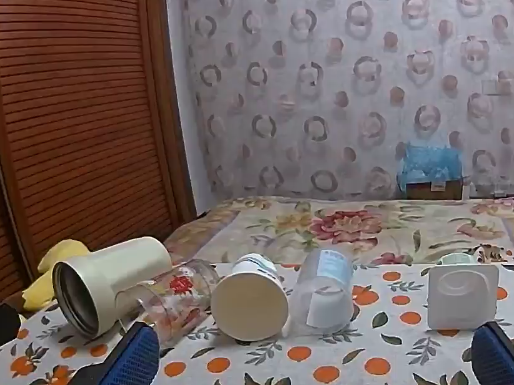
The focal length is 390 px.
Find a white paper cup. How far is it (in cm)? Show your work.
Location: (249, 299)
Endpoints: (212, 313), (283, 286)
Apparent size = sqrt((283 - 212)^2 + (313 - 286)^2) = 76 px
True size ≈ 7.0 cm
Distance from the camera = focal length * true size / apparent size = 390 * 7.0 / 76 = 35.9 cm
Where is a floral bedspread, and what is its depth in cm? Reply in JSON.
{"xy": [398, 231], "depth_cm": 125.3}
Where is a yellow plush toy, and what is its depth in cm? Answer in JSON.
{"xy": [37, 296], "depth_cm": 57.0}
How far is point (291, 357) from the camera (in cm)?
32.1
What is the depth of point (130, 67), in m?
1.200
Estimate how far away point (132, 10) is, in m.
1.169
